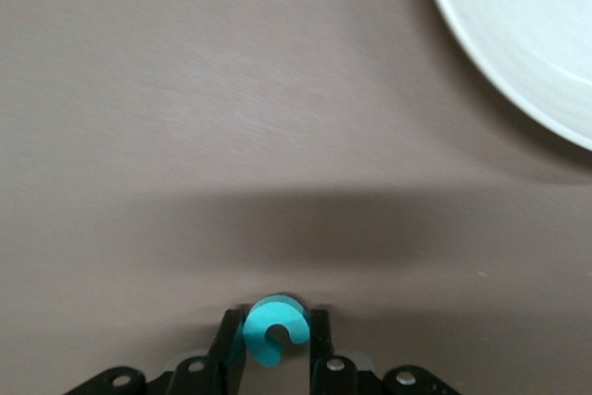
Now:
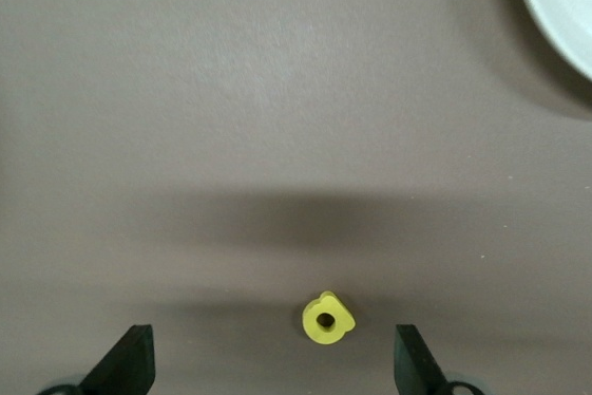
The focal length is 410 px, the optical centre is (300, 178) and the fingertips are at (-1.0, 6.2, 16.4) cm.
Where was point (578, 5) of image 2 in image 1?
[534, 31]
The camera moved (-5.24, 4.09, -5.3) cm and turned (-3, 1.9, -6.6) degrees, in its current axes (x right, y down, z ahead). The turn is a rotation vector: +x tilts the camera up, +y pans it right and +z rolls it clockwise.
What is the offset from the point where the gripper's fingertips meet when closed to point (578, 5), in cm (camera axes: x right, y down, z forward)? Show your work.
In image 1: (534, 31)
Lens distortion: small
With the camera's turn undone = (534, 31) rotated by (3, -1.9, 6.6) degrees = (537, 37)
Shift in x = 537 - 578 = -41 px
Pixels from centre = 537 - 300 = 237 px
Depth = (focal length × move right - pixels from centre × move ahead) / shift = (410 × (-5.24) - 237 × (-5.3)) / (-41) = (-2148.4 - (-1256.1)) / (-41) = -892.3 / (-41) = 21.8 cm
Right of the camera ≈ 15.0 cm
Down from the camera ≈ -9.3 cm
Offset = (right, down, depth) - fingertips = (15.0, -9.3, 21.8) - (-1.0, 6.2, 16.4) = (16.0, -15.5, 5.4) cm
Between the fingers? no
